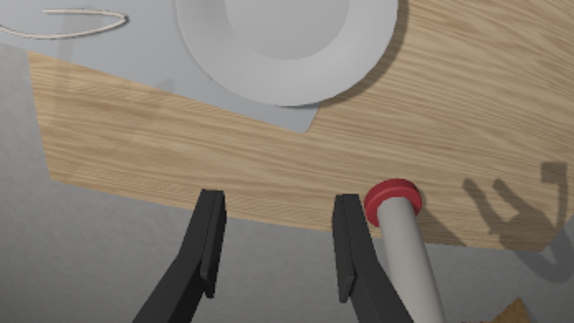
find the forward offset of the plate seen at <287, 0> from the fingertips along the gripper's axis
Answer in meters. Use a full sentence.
In the pointing direction, the distance still to close between the jaws and the plate seen at <287, 0> is 0.307 m.
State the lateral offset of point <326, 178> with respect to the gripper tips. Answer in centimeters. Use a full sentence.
The off-center distance of point <326, 178> from the gripper centerline is 6.3 cm right.
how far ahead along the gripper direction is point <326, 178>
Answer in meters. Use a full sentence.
Ignoring sideways offset, point <326, 178> is ahead of the fingertips along the tool axis by 0.312 m.
